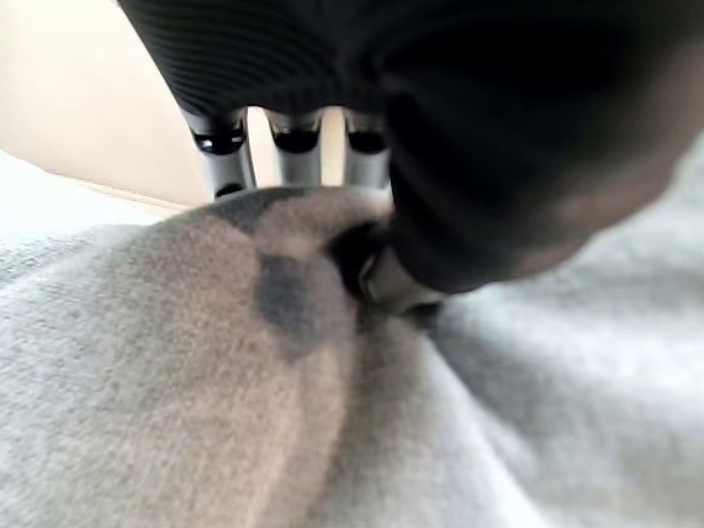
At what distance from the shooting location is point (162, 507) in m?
0.068

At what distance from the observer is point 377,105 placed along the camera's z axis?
8.1cm

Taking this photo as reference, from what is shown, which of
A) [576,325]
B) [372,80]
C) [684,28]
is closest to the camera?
[684,28]

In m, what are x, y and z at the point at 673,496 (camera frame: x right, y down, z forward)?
(0.068, 0.049, 0.077)

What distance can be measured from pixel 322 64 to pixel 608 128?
48mm

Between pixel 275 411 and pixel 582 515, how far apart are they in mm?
72

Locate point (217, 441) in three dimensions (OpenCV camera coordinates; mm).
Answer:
(-28, 36, 78)

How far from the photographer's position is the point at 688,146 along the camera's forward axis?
50 millimetres

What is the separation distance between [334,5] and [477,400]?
8.3 cm

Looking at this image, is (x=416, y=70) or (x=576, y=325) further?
(x=576, y=325)

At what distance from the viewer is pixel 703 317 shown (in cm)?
8.6

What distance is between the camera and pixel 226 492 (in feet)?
0.242

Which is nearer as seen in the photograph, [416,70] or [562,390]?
[416,70]

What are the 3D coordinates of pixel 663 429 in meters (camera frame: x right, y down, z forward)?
(0.069, 0.037, 0.082)

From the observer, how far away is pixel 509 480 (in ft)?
0.274

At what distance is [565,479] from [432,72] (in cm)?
8.7

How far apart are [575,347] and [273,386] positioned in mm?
73

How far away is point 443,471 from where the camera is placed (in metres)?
0.077

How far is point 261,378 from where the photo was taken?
86 mm

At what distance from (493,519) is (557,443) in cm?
2.4

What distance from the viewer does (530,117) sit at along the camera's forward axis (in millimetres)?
48

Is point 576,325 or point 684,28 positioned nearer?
point 684,28

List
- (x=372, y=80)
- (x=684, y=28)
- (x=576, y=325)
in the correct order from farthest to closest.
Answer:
1. (x=576, y=325)
2. (x=372, y=80)
3. (x=684, y=28)
